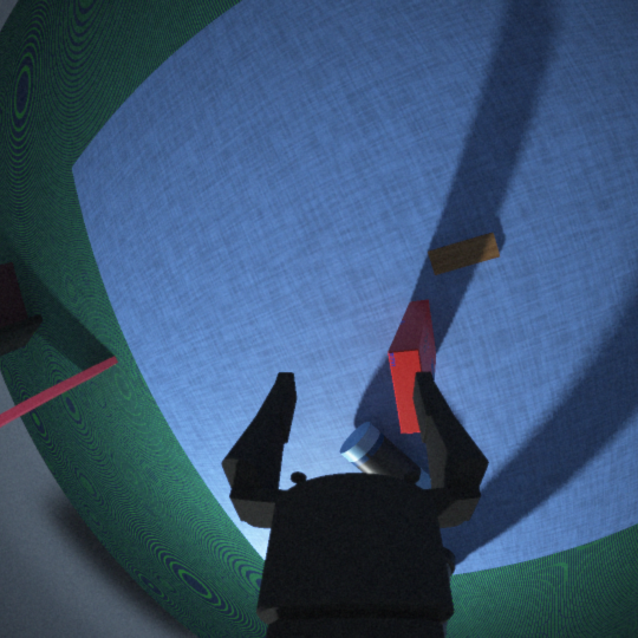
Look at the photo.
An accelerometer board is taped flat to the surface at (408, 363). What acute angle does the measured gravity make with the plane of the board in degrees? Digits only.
90
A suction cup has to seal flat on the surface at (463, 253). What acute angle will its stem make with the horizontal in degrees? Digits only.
90
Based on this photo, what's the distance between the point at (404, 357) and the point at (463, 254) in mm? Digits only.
143
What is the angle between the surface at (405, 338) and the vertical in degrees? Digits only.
0
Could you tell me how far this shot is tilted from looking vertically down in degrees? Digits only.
26
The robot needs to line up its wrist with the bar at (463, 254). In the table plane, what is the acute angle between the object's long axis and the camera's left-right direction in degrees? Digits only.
21
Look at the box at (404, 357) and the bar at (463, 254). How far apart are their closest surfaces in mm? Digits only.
25
